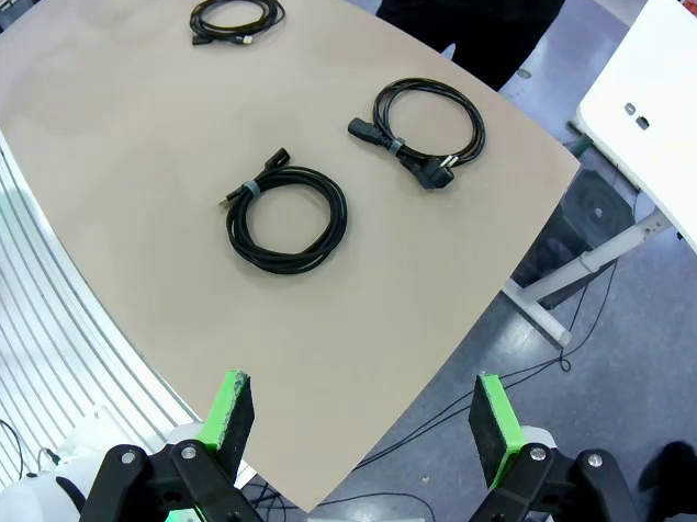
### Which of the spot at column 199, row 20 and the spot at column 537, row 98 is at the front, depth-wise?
spot at column 199, row 20

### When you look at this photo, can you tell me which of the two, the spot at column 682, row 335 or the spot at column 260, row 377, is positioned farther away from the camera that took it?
spot at column 682, row 335

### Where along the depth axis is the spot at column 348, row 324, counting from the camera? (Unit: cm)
42.3

